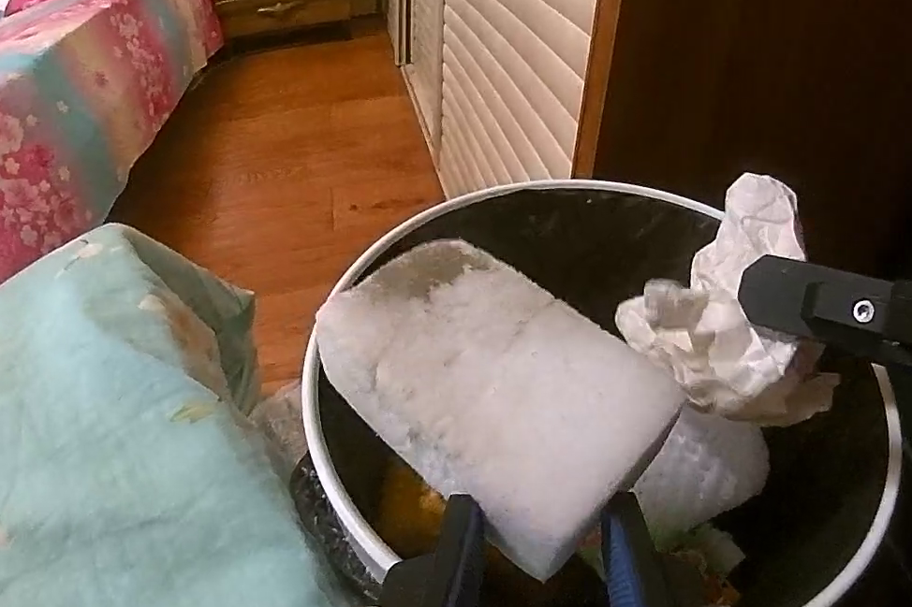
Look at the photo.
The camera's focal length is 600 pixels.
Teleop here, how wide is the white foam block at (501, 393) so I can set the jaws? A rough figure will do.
48 mm
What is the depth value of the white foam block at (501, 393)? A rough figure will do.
118 mm
